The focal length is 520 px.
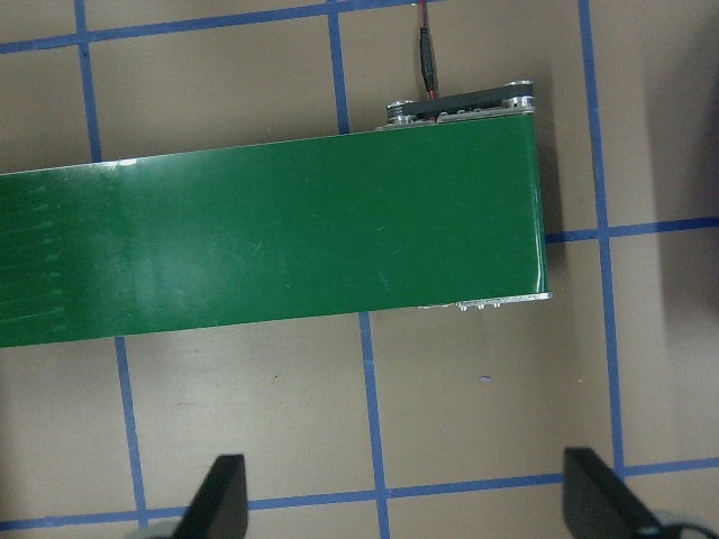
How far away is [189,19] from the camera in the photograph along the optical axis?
1.614 ft

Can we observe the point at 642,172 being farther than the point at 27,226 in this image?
Yes

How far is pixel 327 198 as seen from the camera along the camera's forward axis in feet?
1.425

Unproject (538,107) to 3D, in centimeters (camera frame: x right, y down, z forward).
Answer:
(16.5, -15.3, 49.2)

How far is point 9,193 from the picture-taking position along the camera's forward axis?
1.437ft

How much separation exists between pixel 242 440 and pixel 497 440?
0.253 metres

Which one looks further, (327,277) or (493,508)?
(493,508)

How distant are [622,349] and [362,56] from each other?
1.242ft

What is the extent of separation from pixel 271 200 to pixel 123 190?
12.6 cm

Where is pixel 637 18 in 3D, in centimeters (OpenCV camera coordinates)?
(25.7, -23.5, 48.6)

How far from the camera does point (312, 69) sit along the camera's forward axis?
0.493 metres

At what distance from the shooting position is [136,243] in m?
0.440

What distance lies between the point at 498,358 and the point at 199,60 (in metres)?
0.407

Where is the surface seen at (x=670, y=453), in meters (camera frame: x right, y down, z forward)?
(0.303, 0.183, 0.513)

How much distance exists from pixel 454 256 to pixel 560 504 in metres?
0.285

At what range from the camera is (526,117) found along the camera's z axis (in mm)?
424

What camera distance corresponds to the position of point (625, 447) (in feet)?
1.683

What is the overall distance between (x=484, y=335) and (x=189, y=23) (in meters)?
0.412

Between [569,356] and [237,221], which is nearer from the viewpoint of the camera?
[237,221]

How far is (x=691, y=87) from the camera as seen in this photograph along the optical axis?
0.490 metres

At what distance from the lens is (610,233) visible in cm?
49.9
